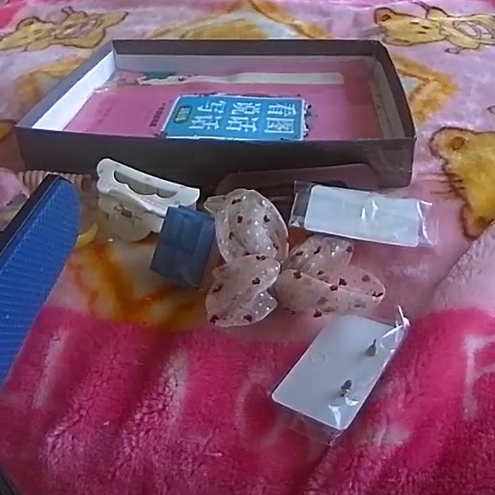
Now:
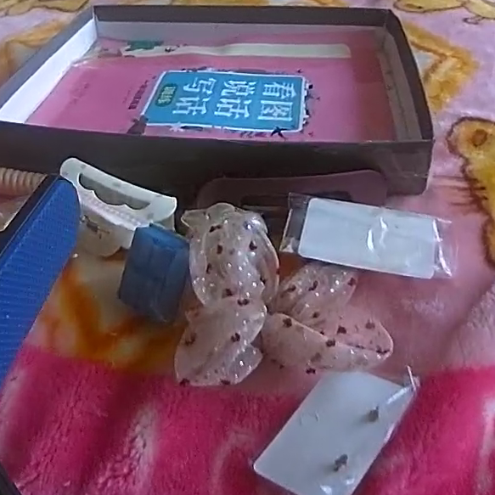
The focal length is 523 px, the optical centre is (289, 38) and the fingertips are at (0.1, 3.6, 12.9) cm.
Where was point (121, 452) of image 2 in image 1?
[157, 390]
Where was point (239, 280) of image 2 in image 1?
[256, 245]
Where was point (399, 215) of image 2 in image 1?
[388, 199]
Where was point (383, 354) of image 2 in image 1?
[377, 297]
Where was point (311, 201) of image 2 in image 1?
[313, 187]
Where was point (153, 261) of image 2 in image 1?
[183, 234]
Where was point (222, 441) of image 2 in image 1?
[244, 380]
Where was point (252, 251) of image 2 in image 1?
[266, 223]
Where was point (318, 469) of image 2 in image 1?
[327, 396]
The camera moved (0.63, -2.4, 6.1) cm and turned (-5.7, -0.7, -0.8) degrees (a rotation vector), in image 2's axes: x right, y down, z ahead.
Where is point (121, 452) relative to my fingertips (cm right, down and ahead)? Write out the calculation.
Match in image 1: (157, 390)
Lens distortion: too large to triangulate
Estimated depth ≈ 15.4 cm
Right of the camera ≈ -6.8 cm
Down from the camera ≈ 16.8 cm
From the fingertips = (right, down, depth) - fingertips = (-6.8, 16.8, 15.4) - (0.1, 3.6, 12.9) = (-6.9, 13.2, 2.5) cm
If I closed now, would that point be between the fingertips? no
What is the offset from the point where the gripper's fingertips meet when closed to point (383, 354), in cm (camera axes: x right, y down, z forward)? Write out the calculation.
Match in image 1: (377, 297)
Lens distortion: too large to triangulate
Estimated depth ≈ 18.1 cm
Right of the camera ≈ 3.8 cm
Down from the camera ≈ 12.8 cm
From the fingertips = (right, down, depth) - fingertips = (3.8, 12.8, 18.1) - (0.1, 3.6, 12.9) = (3.7, 9.2, 5.2) cm
If I closed now, would that point be between the fingertips? no
